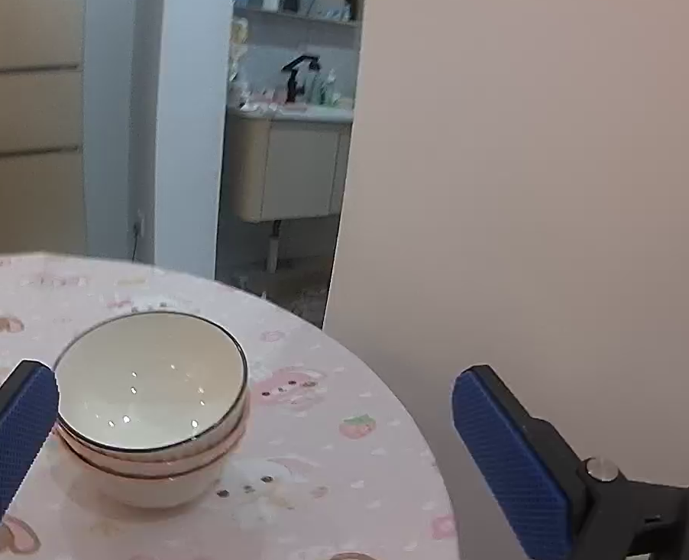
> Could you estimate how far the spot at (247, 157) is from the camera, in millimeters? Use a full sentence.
The range from the camera to the spot at (247, 157) is 1625mm.
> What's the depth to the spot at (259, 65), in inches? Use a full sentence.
Looking through the camera, the spot at (259, 65) is about 74.0in away.
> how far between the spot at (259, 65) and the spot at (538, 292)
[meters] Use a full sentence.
The direct distance between the spot at (259, 65) and the spot at (538, 292) works out to 1.824m.
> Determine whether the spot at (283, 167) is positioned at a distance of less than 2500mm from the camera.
yes
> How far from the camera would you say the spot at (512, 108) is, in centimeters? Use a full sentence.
From where the picture was taken, the spot at (512, 108) is about 40.4cm away.
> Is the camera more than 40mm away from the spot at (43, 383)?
yes
